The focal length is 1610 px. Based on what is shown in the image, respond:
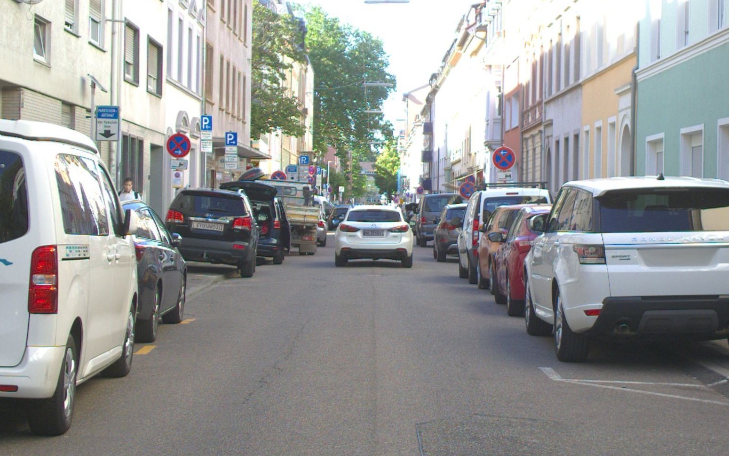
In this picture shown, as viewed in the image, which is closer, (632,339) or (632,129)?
(632,339)

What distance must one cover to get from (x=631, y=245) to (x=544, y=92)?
46175 millimetres

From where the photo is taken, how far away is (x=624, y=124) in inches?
1569

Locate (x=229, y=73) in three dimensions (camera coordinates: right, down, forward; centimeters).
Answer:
(-513, -584, 6139)

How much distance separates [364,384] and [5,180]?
413 centimetres

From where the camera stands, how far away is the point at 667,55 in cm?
3420

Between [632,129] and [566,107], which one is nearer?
[632,129]

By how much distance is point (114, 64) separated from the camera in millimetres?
36205

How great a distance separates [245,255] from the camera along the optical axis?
3123cm

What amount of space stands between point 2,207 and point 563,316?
7907mm

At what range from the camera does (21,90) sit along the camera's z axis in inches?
1114

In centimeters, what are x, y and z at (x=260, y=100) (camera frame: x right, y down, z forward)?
(-485, -591, 7506)

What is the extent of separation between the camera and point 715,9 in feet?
95.0

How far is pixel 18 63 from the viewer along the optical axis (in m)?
26.6

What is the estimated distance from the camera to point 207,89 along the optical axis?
53.7m

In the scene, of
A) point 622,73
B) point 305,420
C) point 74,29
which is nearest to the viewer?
point 305,420

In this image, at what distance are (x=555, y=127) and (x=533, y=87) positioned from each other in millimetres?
10267

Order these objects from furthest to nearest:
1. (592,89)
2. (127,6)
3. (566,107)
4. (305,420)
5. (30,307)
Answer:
(566,107) → (592,89) → (127,6) → (305,420) → (30,307)

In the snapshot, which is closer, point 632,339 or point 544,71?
point 632,339

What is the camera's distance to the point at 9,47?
85.2 ft

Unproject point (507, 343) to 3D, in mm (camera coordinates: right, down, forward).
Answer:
(1495, 1193, 16793)

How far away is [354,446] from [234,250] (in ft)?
71.5

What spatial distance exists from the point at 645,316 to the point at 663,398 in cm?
186
